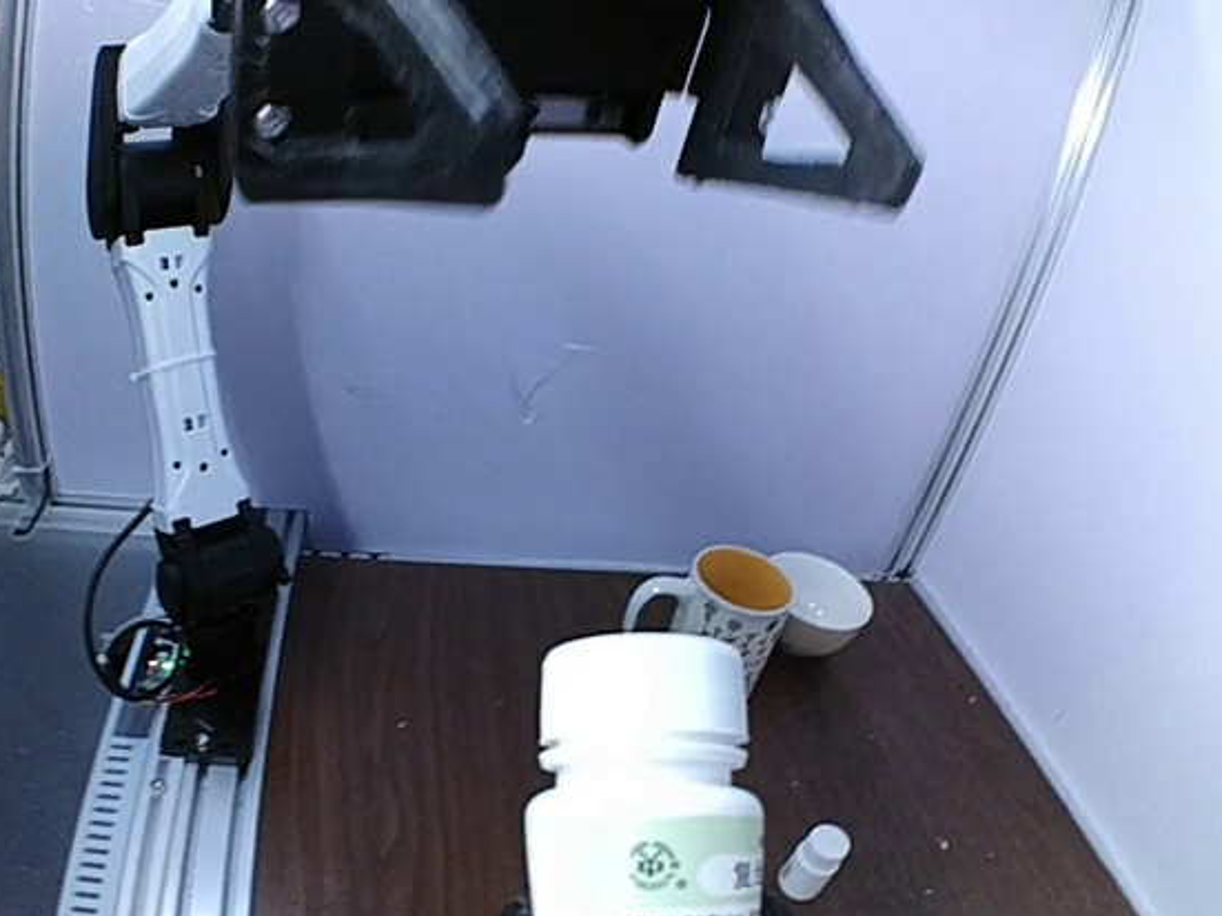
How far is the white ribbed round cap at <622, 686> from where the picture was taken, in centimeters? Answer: Roughly 8.1 cm
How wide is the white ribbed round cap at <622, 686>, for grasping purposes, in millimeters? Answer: Roughly 12 mm
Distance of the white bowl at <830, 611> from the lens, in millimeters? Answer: Roughly 723 mm
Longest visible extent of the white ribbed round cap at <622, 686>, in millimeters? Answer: Roughly 24 mm
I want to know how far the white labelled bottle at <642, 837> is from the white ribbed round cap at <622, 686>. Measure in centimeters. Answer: Roughly 1.7 cm
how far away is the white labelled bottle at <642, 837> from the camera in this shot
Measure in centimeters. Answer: Roughly 7.3 cm
